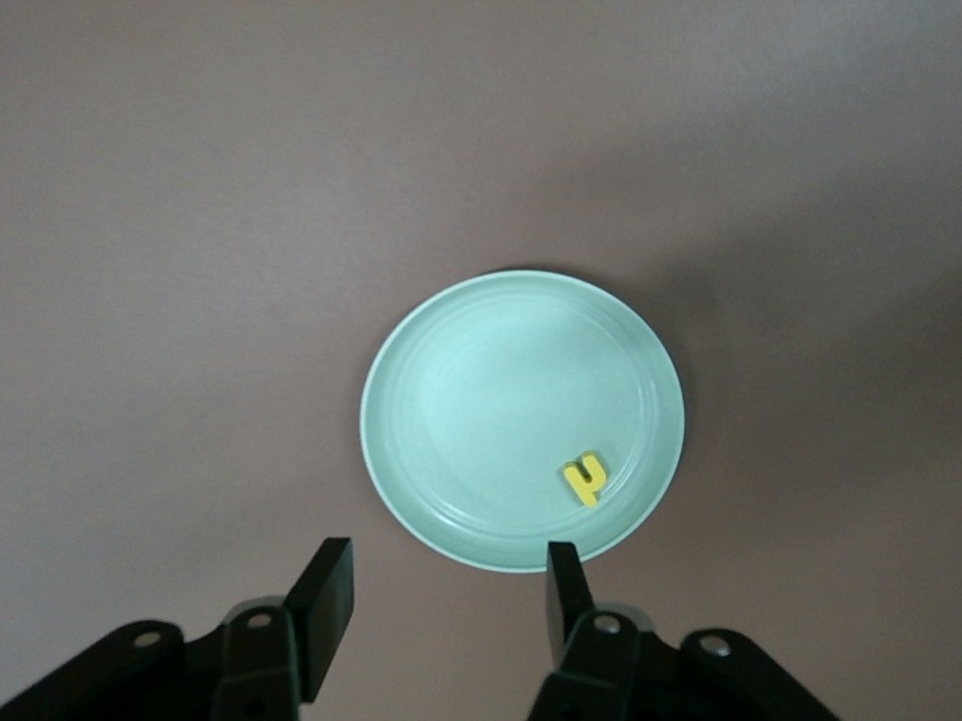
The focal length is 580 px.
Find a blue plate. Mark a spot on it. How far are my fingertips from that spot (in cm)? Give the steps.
Where the fingertips would meet: pixel (449, 586), depth ≈ 16.4 cm
Blue plate: pixel (516, 374), depth ≈ 37.3 cm
Forward = object depth - fingertip depth = 37.3 - 16.4 = 20.9 cm
Right of the fingertips ≈ 3.0 cm
Down from the fingertips ≈ -5.7 cm
Total distance = √(forward² + right² + down²) = √(20.9² + 3.0² + (-5.7)²) = 21.9 cm
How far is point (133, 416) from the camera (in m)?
0.391
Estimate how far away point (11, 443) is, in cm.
39.9
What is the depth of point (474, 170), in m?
0.346
